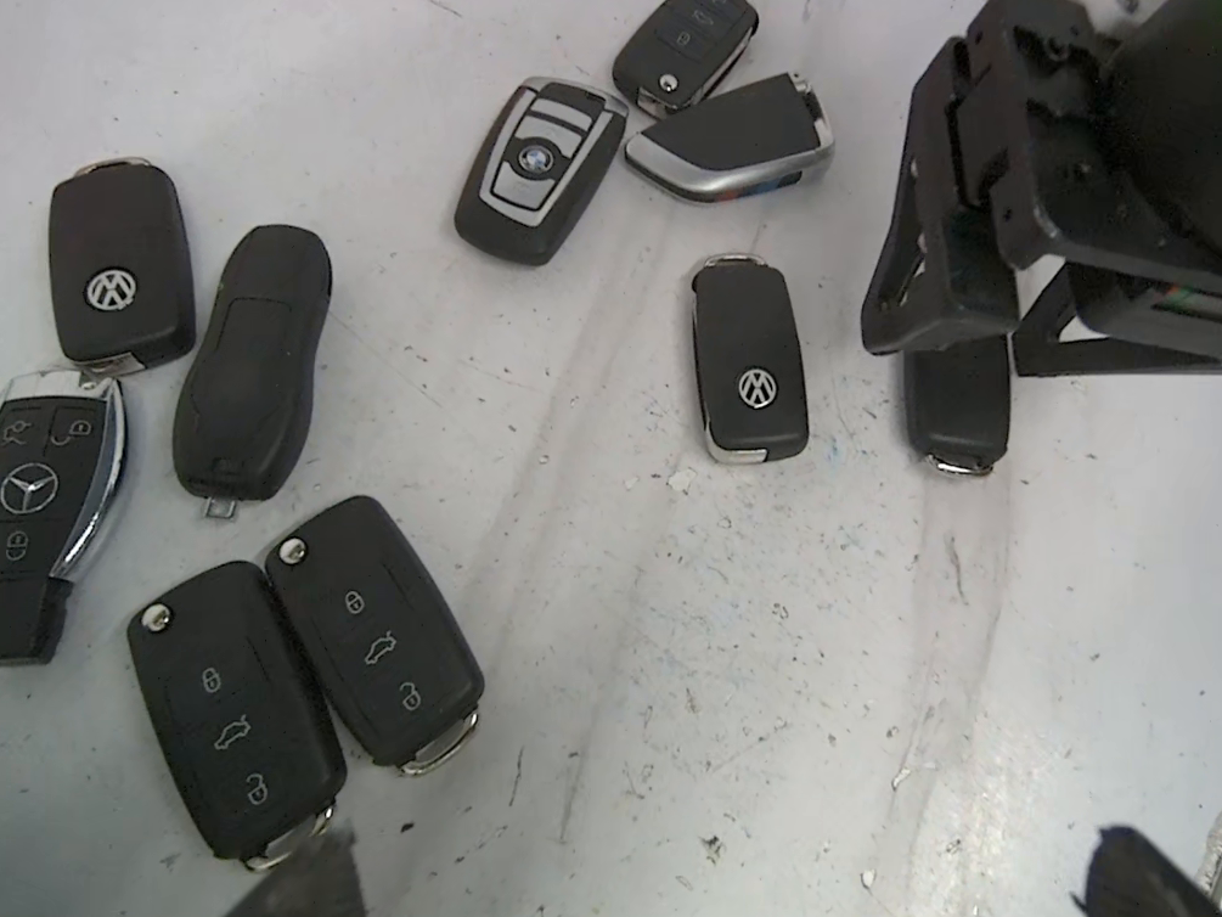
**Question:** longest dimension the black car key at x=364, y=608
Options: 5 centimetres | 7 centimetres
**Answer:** 7 centimetres

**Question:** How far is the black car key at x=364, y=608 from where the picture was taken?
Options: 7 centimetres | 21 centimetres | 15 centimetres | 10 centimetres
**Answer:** 21 centimetres

